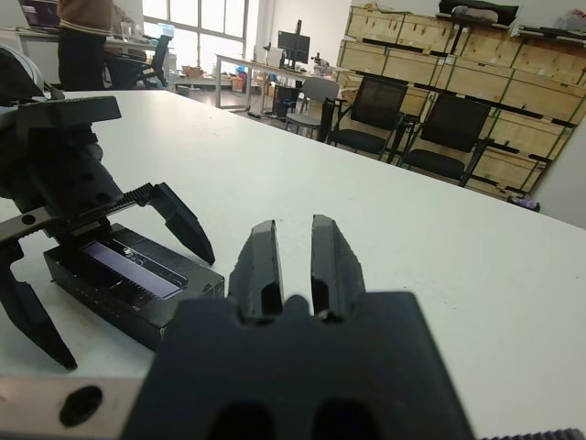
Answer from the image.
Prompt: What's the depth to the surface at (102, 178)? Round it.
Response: Approximately 0.18 metres.

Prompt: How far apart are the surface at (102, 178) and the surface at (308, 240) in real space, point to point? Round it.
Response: ~0.19 metres

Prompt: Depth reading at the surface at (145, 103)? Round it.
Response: Roughly 0.69 metres from the viewpoint.

